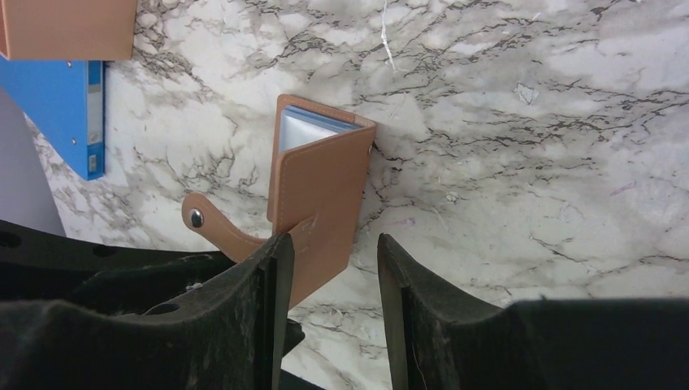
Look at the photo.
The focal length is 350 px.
Tell me how far into the scene pixel (495, 176) sits, measured from the camera.
1. 10 cm
2. 5 cm
3. 20 cm
4. 2 cm
3. 20 cm
Is the distance from the camera to pixel (361, 222) smaller than the distance from the camera to pixel (391, 269)?
1. No
2. Yes
1. No
how much further back is pixel (262, 62) compared to pixel (400, 366)
1. 16 cm
2. 10 cm
1. 16 cm
Which of these is closer to the viewer: pixel (136, 27) or pixel (25, 132)?
1. pixel (136, 27)
2. pixel (25, 132)
1. pixel (136, 27)
If you stretched a string from pixel (136, 27) straight to pixel (495, 176), how long would it be?
1. 3 cm
2. 32 cm
3. 15 cm
4. 7 cm
2. 32 cm
